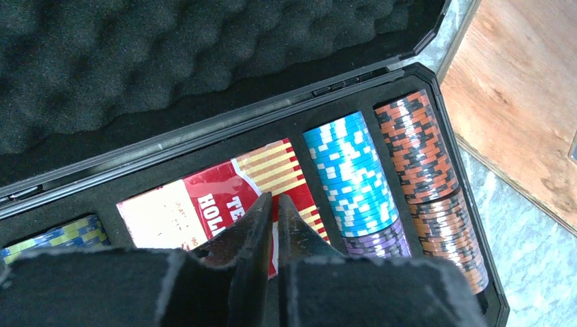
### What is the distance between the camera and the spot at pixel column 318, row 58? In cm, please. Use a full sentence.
The camera sees the spot at pixel column 318, row 58 at a depth of 17.9 centimeters.

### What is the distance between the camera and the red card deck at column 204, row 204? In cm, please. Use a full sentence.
The camera sees the red card deck at column 204, row 204 at a depth of 14.8 centimeters.

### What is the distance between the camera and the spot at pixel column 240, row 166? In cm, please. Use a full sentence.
The camera sees the spot at pixel column 240, row 166 at a depth of 15.3 centimeters.

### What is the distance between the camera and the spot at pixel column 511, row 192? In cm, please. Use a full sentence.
The camera sees the spot at pixel column 511, row 192 at a depth of 29.5 centimeters.

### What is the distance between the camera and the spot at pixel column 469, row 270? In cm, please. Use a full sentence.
The camera sees the spot at pixel column 469, row 270 at a depth of 18.8 centimeters.

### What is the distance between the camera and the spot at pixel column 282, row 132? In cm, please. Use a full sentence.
The camera sees the spot at pixel column 282, row 132 at a depth of 17.1 centimeters.

